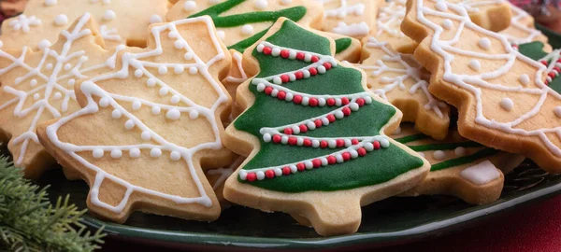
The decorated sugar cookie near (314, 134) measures 8.8cm across.
